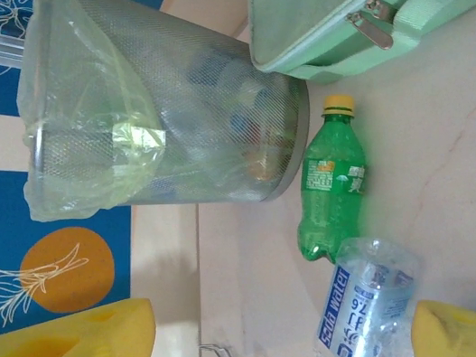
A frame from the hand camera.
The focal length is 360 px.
- If you push the green bottle at (335, 160) sideways from its left side, as seen from the camera, does it move toward the gripper or away from the gripper?
- away from the gripper
- Within the frame, could more equal-width items be lined up side by side to the left of the mint-green case at (325, 27) than to its right?
- yes
